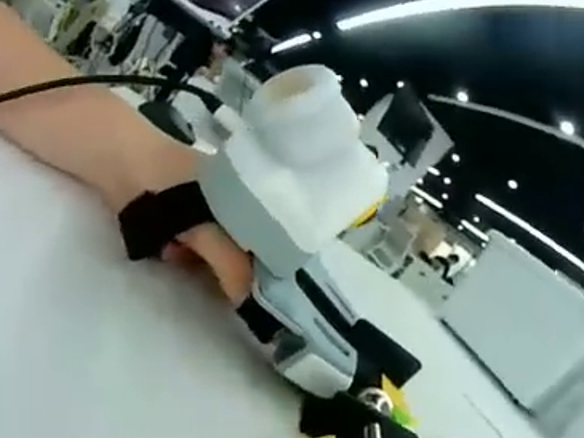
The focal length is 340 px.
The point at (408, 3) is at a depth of 271.2 cm.
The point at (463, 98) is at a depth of 380.7 cm.
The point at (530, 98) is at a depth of 275.8 cm.
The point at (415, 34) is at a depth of 357.1 cm.
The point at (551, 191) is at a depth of 357.6 cm.
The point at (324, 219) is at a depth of 13.5 cm.
